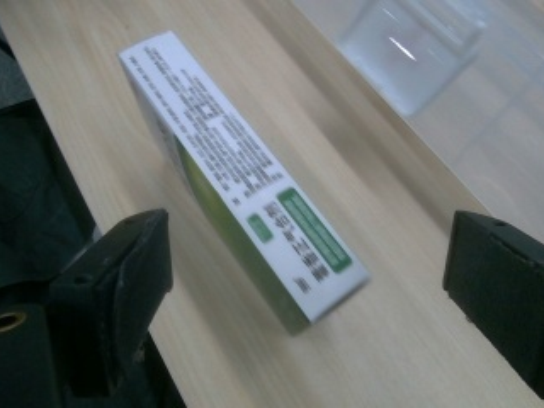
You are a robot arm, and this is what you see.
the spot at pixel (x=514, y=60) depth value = 299 millimetres
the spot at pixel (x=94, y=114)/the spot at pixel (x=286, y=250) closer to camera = The spot at pixel (x=286, y=250)
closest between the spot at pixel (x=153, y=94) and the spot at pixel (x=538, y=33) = The spot at pixel (x=153, y=94)
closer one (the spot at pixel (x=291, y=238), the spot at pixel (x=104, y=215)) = The spot at pixel (x=291, y=238)
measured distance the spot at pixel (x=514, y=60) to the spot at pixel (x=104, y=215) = 333 millimetres
